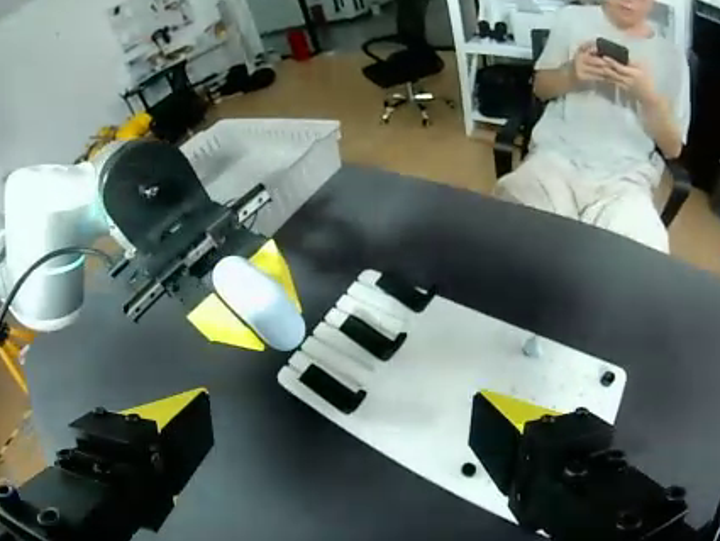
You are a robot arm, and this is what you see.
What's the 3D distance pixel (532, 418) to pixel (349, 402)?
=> Somewhere around 21.3 centimeters.
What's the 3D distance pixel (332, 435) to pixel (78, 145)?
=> Somewhere around 466.4 centimeters.
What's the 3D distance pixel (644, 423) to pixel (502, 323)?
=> Somewhere around 17.4 centimeters.
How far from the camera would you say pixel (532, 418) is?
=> 8.2 centimeters from the camera.
